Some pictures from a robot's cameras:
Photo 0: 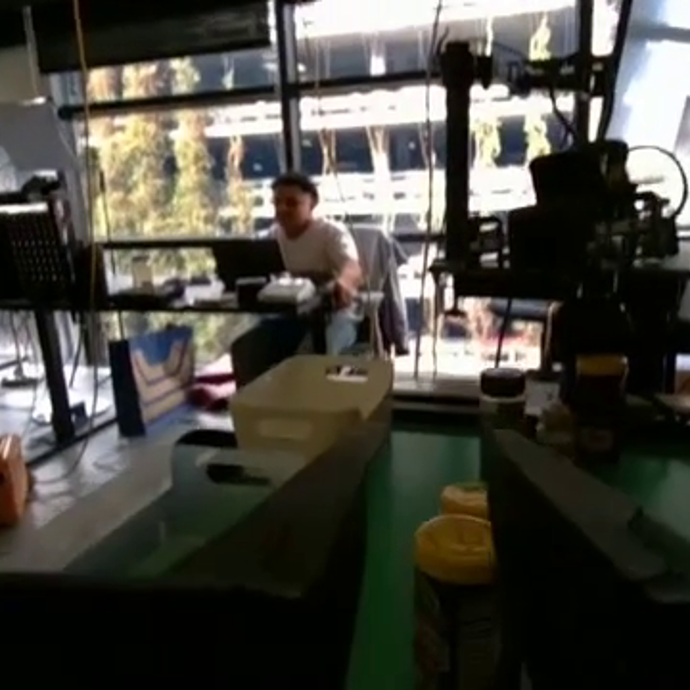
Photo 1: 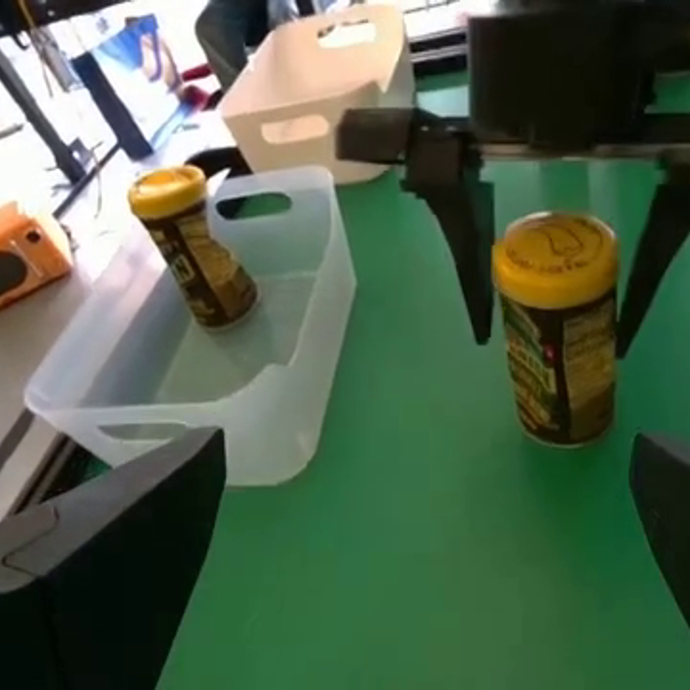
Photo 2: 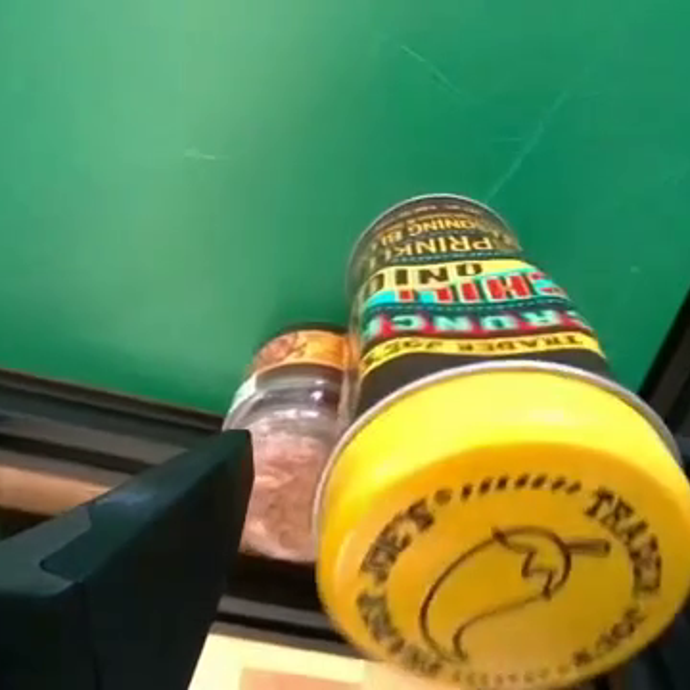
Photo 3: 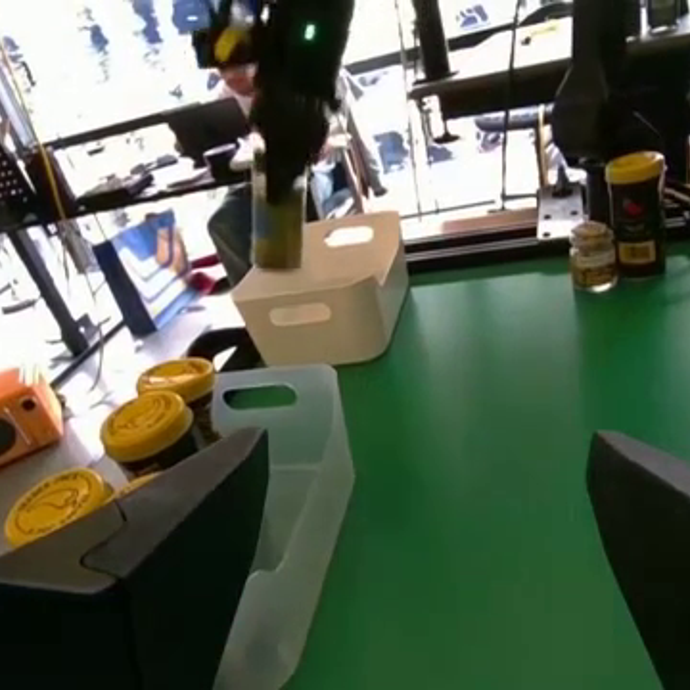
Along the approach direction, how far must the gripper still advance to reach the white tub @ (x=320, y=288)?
42.5 cm.
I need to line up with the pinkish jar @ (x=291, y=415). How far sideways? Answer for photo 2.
Left 2.9 cm.
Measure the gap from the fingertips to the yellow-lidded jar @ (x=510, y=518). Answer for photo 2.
3.5 cm.
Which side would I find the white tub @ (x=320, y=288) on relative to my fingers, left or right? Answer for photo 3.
Left.
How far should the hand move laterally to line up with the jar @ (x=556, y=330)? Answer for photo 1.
Right 6.2 cm.
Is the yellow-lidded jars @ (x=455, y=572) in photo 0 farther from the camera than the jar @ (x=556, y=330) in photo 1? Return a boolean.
True
